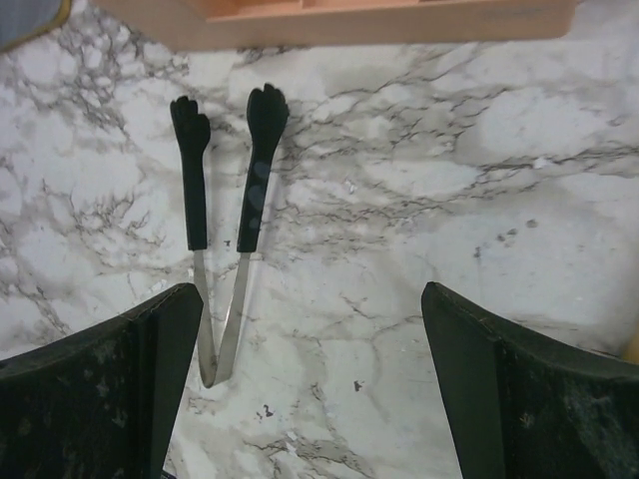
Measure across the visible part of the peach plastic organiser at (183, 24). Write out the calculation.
True span ≈ 32.1 cm
Edges: (131, 25), (569, 25)
Span in the image = 569 - 131 = 438 px
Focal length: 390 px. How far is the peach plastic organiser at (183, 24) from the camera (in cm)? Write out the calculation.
Distance = focal length · true span / span in the image = 390 · 32.1 / 438 = 28.6 cm
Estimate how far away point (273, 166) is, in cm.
31.2
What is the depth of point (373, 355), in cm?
27.2
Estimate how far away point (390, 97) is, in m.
0.28
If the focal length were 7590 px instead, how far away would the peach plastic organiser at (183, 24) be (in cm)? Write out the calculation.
Distance = focal length · true span / span in the image = 7590 · 32.1 / 438 = 556.3 cm
